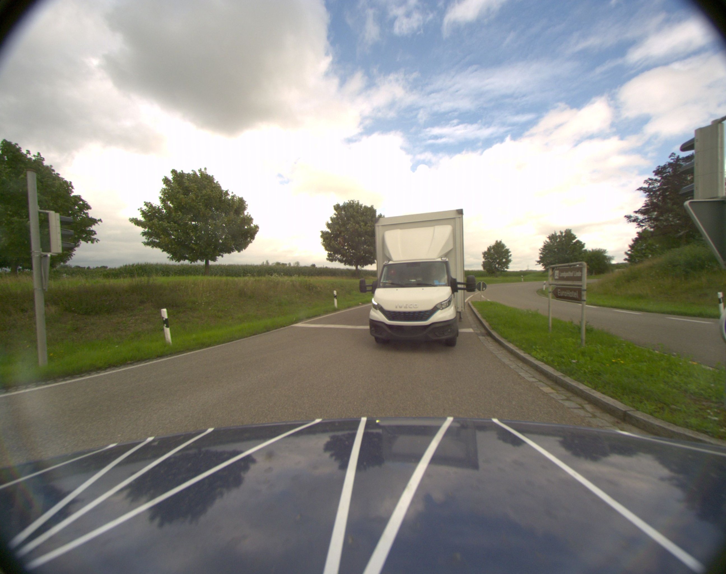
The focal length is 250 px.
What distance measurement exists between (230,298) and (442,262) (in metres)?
10.3

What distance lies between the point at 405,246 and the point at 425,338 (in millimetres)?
3131

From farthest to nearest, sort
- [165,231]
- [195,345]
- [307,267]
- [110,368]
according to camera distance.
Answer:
[307,267] → [165,231] → [195,345] → [110,368]

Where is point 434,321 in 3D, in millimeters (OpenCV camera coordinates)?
(1576, 712, 5755)

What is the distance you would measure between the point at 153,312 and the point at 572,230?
76460 millimetres

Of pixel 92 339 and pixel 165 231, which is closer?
pixel 92 339

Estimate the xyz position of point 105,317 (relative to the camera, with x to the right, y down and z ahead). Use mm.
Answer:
(-8388, 896, 8249)

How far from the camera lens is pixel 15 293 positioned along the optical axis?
8162 millimetres

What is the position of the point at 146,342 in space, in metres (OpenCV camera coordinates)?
(-6.68, 1.61, 7.79)

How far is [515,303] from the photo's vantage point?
56.8ft

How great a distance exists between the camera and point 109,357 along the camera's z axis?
5.81 meters

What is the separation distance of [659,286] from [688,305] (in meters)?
3.84

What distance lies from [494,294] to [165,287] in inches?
975

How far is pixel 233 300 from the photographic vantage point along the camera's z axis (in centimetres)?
1252

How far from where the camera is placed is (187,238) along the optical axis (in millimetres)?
19691

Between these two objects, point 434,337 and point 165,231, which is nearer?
point 434,337

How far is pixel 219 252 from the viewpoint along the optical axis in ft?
73.5

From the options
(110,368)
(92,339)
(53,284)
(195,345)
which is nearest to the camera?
(110,368)

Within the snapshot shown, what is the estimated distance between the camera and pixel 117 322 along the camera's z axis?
8315 millimetres

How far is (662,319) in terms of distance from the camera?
11.0 metres

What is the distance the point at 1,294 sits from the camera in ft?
23.7

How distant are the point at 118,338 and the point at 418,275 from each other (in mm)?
9353

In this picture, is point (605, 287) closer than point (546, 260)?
Yes
